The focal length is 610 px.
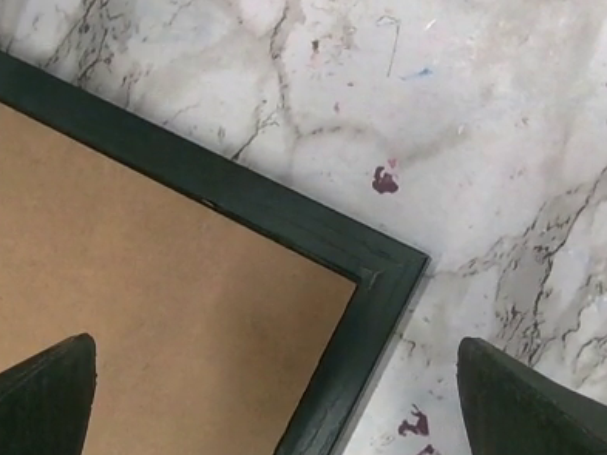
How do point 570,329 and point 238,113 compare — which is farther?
point 238,113

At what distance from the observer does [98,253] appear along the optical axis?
0.709 feet

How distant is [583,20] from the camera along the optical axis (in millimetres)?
190

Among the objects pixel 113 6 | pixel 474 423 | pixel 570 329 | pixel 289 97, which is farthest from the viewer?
pixel 113 6

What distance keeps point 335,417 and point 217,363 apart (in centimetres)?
4.5

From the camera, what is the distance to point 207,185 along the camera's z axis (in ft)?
0.657

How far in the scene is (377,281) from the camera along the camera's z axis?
0.600 feet

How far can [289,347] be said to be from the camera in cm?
19.1

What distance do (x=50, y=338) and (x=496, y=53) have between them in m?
0.183

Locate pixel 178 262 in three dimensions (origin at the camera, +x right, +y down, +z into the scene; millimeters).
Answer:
(-43, 12, 206)

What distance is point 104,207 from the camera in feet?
0.706

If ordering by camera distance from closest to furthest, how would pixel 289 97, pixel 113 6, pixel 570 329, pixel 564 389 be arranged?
pixel 564 389
pixel 570 329
pixel 289 97
pixel 113 6

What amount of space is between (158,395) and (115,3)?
0.146 meters

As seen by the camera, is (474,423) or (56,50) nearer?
(474,423)

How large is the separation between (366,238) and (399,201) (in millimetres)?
20

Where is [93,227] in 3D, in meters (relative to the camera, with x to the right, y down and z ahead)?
(-0.075, 0.000, 0.217)

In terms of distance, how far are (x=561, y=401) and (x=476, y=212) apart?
0.327 ft

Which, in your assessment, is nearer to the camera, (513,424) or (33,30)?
(513,424)

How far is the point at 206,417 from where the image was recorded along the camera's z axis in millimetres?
199

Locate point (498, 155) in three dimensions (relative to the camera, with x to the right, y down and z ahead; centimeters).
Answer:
(6.1, -2.2, 19.1)

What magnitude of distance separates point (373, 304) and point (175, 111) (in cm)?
10.1

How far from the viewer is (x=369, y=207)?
0.655 ft

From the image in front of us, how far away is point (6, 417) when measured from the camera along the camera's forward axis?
0.332 ft
